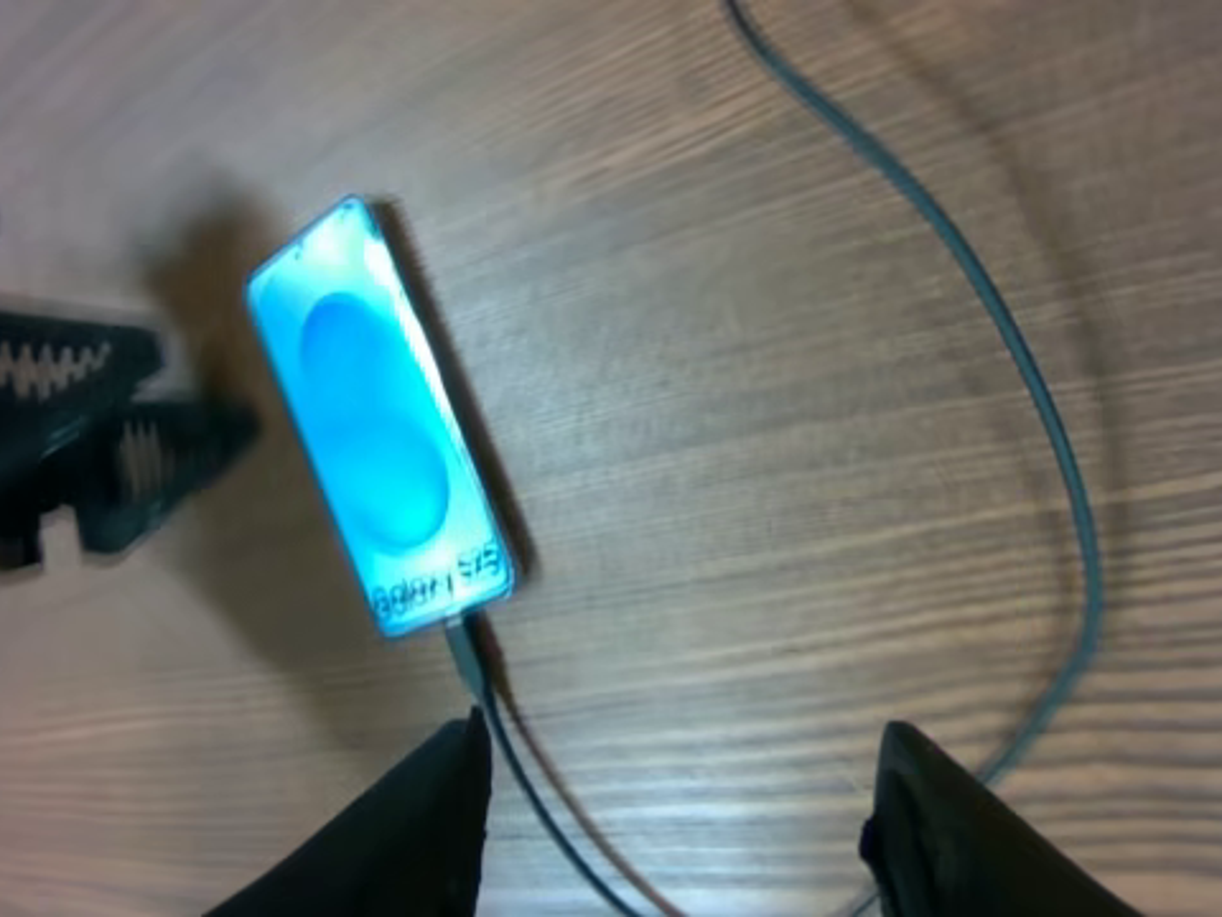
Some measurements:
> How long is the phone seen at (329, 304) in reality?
Approximately 0.143 m.
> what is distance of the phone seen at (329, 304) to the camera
Approximately 0.288 m.
